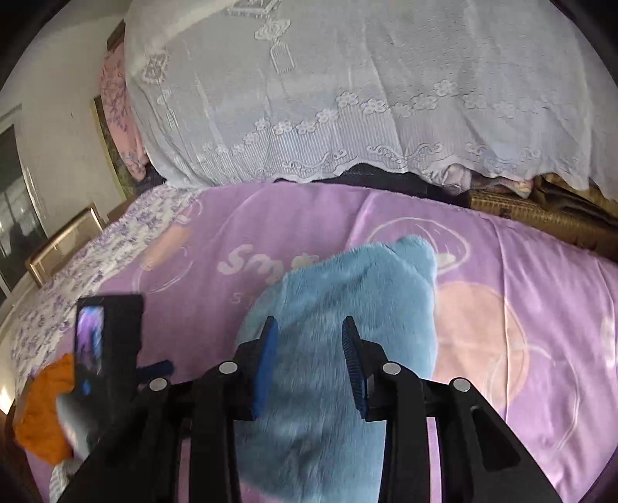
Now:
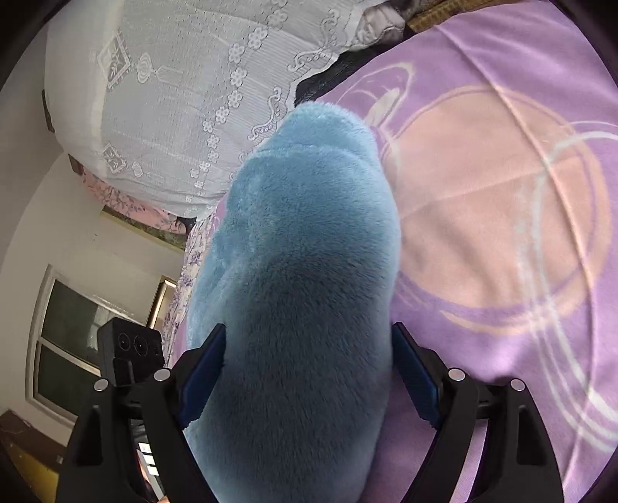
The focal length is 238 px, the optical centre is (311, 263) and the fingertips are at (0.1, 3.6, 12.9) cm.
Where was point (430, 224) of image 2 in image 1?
[446, 354]
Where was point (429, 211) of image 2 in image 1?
[449, 348]
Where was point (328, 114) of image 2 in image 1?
[430, 255]
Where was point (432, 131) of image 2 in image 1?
[462, 300]
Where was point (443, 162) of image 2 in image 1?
[463, 324]
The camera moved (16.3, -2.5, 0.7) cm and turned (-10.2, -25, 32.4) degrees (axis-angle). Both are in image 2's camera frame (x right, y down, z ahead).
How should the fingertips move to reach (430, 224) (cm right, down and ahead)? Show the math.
In image 1: (446, 354)
Lens distortion: too large to triangulate
Estimated depth ≈ 11.4 cm
Right of the camera ≈ 6.3 cm
Down from the camera ≈ -2.1 cm
From the fingertips = (right, down, depth) − fingertips = (6.3, -2.1, 11.4) − (0.1, 3.6, 12.9) = (6.2, -5.7, -1.5) cm
Between the fingers? no
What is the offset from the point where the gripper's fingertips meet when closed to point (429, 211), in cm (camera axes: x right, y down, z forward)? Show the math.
In image 1: (449, 348)
Lens distortion: too large to triangulate
Estimated depth ≈ 11.7 cm
Right of the camera ≈ 6.5 cm
Down from the camera ≈ -2.8 cm
From the fingertips = (right, down, depth) − fingertips = (6.5, -2.8, 11.7) − (0.1, 3.6, 12.9) = (6.4, -6.4, -1.2) cm
Between the fingers? no
